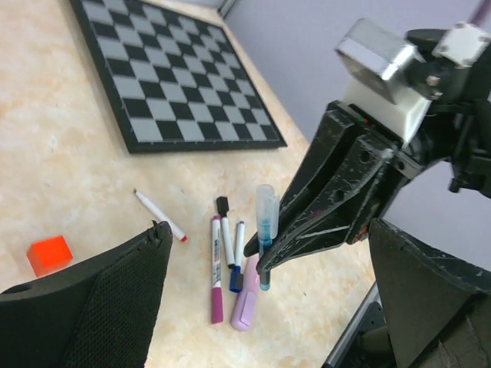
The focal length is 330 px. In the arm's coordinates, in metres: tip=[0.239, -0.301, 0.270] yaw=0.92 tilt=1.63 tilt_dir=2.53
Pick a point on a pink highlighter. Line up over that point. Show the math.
Pink highlighter: pixel (245, 303)
Going straight down, the gripper lands at: (101, 361)
Gap right in the picture ≈ 0.138 m
Gap up in the picture ≈ 0.088 m
Picture right, in the arm's axes = (cos(yaw), sin(yaw)) = (cos(0.92), sin(0.92)) = (0.606, 0.796)
Picture up, in the arm's axes = (-sin(yaw), cos(yaw)) = (-0.796, 0.606)
Move = gap right × picture right + gap up × picture up = 0.138 × (0.606, 0.796) + 0.088 × (-0.796, 0.606) = (0.014, 0.163) m
Target = tip + move = (0.239, -0.301) + (0.014, 0.163) = (0.253, -0.138) m
Length of the move = √(0.014² + 0.163²) = 0.164 m
Lined up already (within 0.02 m)? 0.164 ≥ 0.02, so no
